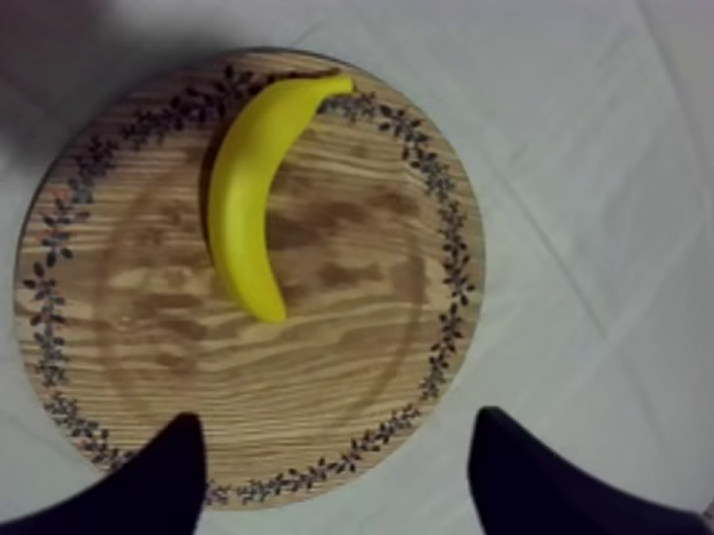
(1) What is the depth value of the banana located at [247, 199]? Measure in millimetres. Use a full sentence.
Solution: The banana located at [247, 199] has a depth from the camera of 291mm.
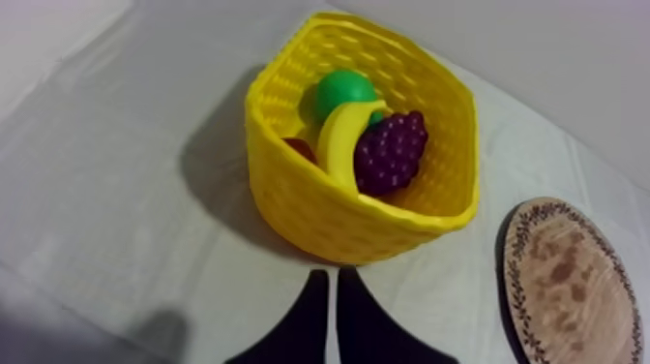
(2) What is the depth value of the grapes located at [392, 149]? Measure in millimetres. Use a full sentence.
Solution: The grapes located at [392, 149] has a depth from the camera of 346mm.
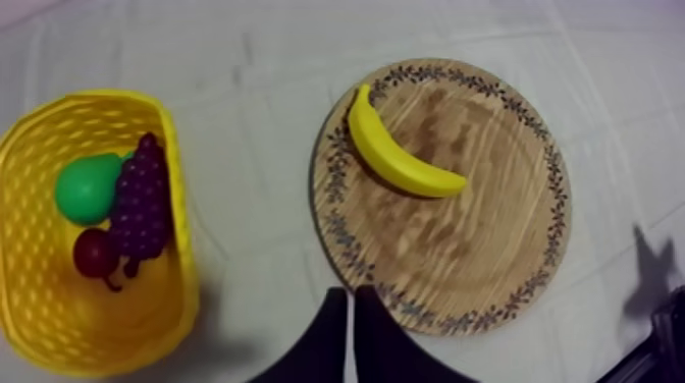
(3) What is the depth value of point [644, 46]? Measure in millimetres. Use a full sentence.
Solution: Point [644, 46] has a depth from the camera of 508mm.
